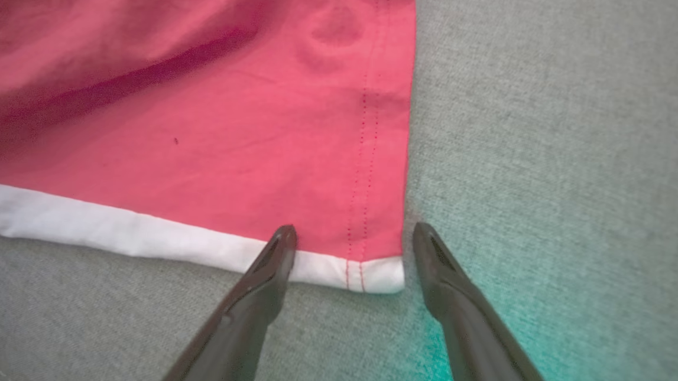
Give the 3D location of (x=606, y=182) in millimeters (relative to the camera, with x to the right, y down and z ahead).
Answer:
(96, -3, 99)

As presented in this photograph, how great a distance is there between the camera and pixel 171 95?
0.441 feet

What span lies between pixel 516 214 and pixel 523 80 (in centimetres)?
6.1

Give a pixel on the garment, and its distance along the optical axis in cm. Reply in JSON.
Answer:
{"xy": [207, 121], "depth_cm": 12.7}

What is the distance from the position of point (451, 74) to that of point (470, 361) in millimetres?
111

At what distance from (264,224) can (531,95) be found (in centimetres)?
11.8

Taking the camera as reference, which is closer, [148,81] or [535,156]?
[535,156]

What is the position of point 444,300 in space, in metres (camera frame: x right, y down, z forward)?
(0.028, 0.030, 0.075)

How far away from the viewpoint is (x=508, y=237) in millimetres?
96

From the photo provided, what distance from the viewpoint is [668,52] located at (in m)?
0.12

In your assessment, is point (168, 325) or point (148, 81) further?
point (148, 81)

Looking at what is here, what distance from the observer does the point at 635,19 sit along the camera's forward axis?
133 millimetres

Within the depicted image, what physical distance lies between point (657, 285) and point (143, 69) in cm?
21.4

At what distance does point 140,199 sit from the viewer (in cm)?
11.7

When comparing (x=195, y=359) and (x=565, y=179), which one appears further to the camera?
(x=565, y=179)

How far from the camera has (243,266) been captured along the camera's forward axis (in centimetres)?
10.2

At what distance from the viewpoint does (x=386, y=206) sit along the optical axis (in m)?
0.10

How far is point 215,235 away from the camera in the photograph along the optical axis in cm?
10.6
